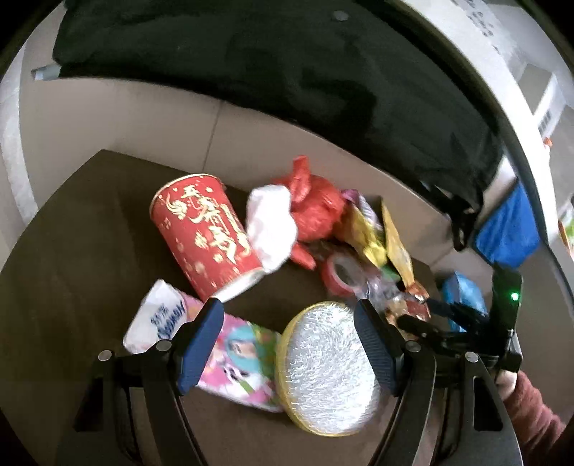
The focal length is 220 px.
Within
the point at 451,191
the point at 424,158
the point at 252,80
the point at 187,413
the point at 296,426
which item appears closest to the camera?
the point at 187,413

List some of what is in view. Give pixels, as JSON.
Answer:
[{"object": "dark brown table", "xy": [71, 229]}]

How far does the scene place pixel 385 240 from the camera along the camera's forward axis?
235mm

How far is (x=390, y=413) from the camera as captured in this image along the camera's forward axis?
14.7 cm

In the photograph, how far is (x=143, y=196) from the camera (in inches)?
7.56

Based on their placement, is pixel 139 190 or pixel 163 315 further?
pixel 139 190

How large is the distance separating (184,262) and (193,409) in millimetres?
100

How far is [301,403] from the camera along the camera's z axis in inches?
4.08

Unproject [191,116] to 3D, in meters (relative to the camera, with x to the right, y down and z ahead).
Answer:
(-0.107, -0.140, 0.200)

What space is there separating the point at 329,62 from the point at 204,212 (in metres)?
0.167

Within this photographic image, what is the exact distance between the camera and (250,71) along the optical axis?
0.503ft

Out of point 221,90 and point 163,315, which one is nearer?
point 163,315

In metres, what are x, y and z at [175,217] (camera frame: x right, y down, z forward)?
(-0.074, -0.016, 0.132)

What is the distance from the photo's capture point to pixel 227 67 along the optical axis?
0.150 m

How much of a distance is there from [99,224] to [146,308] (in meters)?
0.110

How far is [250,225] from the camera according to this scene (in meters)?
0.174

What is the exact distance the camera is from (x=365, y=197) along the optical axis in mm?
274

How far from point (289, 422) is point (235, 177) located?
0.855 feet
